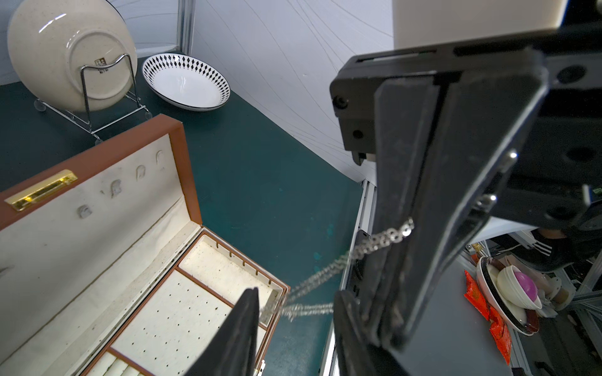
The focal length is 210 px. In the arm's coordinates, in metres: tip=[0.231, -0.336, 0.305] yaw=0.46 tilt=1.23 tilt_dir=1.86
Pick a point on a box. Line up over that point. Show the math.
Box: at (124, 284)
Going straight down, the gripper lands at: (205, 355)
Gap right in the image ~ -0.115 m
Gap up in the image ~ 0.055 m
Image right, in the arm's axes = (cos(yaw), sin(yaw)) = (cos(0.46), sin(0.46)) = (0.896, 0.444)
Image up, in the arm's axes = (-sin(yaw), cos(yaw)) = (-0.444, 0.896)
Move = gap right * image right + gap up * image up = -0.115 * (0.896, 0.444) + 0.055 * (-0.444, 0.896) = (-0.127, -0.002) m
Target = tip + move = (0.231, -0.336) + (-0.127, -0.002) = (0.104, -0.338) m
Distance to move = sqrt((-0.127)**2 + (-0.002)**2) = 0.127 m
Lined up before the move (within 0.02 m)? 0.127 >= 0.02, so no
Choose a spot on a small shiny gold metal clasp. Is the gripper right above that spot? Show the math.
Small shiny gold metal clasp: at (57, 184)
Going straight down, the gripper lands at: (205, 355)
Gap right in the image ~ -0.143 m
Gap up in the image ~ 0.067 m
Image right, in the arm's axes = (cos(yaw), sin(yaw)) = (cos(0.46), sin(0.46)) = (0.896, 0.444)
Image up, in the arm's axes = (-sin(yaw), cos(yaw)) = (-0.444, 0.896)
Move = gap right * image right + gap up * image up = -0.143 * (0.896, 0.444) + 0.067 * (-0.444, 0.896) = (-0.158, -0.003) m
Target = tip + move = (0.231, -0.336) + (-0.158, -0.003) = (0.073, -0.339) m
Distance to move = sqrt((-0.158)**2 + (-0.003)**2) = 0.158 m
Lined up (within 0.02 m)? 0.158 >= 0.02, so no
